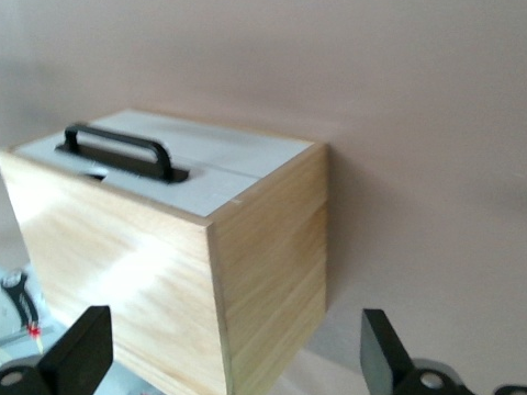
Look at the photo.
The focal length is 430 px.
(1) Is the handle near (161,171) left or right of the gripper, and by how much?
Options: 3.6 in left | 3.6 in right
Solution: 3.6 in left
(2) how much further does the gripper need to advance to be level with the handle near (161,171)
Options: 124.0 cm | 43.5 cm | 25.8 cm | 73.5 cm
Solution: 25.8 cm
